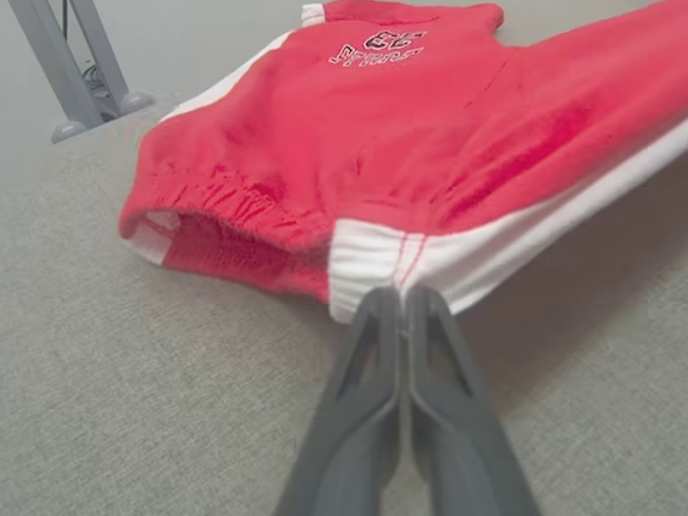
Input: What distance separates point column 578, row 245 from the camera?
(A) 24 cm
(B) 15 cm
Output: A
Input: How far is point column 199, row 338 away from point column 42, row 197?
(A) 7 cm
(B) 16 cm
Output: B
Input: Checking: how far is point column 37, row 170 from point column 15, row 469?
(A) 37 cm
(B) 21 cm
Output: B
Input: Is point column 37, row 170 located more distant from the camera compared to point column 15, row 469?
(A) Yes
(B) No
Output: A
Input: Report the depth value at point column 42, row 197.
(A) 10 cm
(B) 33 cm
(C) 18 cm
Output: B
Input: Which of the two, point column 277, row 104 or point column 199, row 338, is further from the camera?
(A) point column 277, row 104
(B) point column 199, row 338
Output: A
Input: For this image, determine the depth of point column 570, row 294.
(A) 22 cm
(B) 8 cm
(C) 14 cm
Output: A
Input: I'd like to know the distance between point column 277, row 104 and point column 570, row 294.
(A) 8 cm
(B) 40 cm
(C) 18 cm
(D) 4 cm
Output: C
